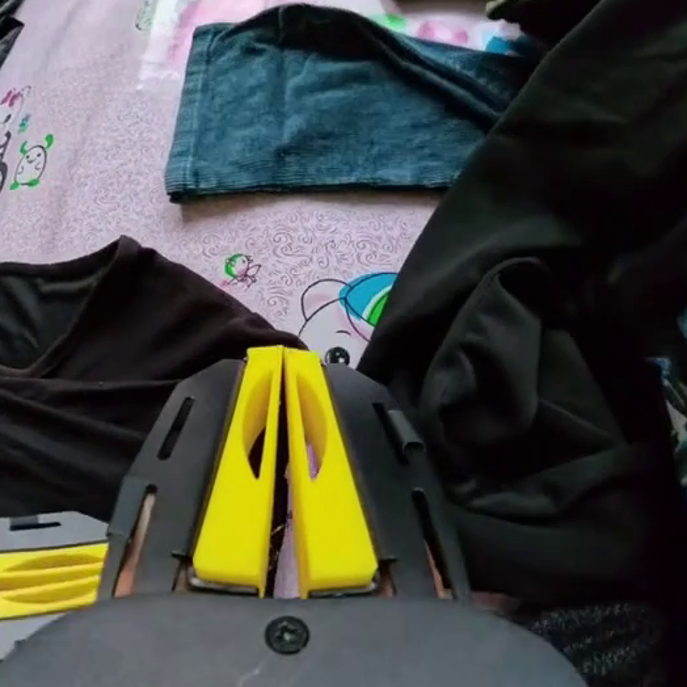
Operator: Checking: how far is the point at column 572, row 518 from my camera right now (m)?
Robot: 0.16 m
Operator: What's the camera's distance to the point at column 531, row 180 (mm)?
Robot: 176 mm
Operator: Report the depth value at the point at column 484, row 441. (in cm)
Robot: 17 cm
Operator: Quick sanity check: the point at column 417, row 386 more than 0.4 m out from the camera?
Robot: no
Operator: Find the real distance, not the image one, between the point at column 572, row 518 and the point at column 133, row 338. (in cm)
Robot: 28 cm
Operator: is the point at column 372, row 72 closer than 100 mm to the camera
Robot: no
